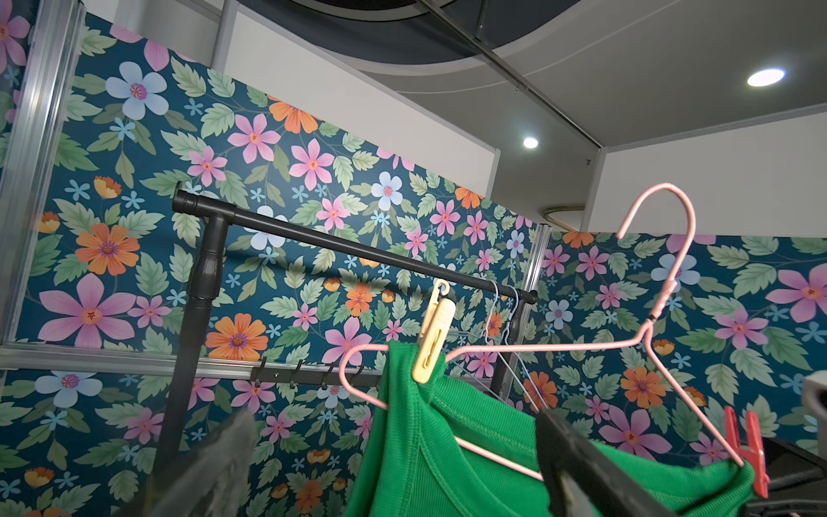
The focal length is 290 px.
The approach depth from the fingertips to the yellowish clothespin at (440, 315) is about 12.7cm.
To bring the tool in line with the yellowish clothespin at (440, 315), nudge it right.
